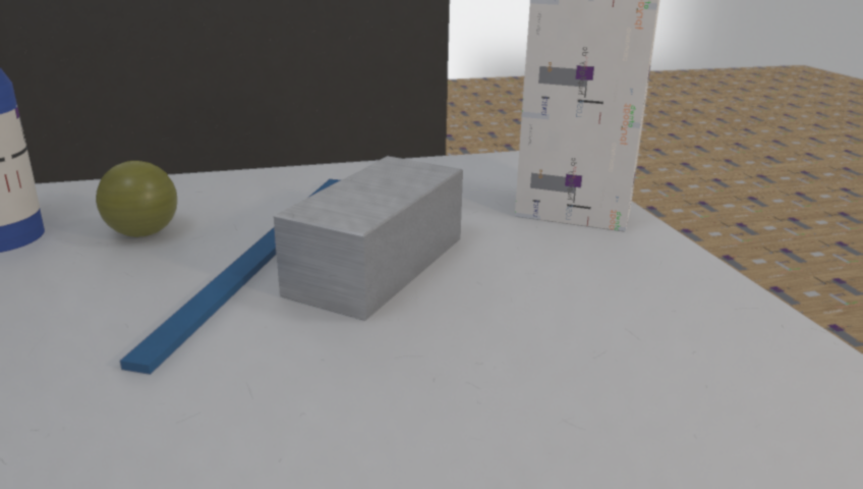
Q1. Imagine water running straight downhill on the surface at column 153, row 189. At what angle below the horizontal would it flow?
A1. 62°

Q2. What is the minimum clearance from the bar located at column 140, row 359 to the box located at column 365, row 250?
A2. 23mm

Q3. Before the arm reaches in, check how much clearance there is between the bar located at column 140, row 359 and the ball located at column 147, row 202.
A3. 53mm

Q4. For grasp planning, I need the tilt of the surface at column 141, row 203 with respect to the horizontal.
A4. 77°

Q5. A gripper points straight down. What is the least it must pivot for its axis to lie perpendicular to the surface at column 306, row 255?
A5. 90°

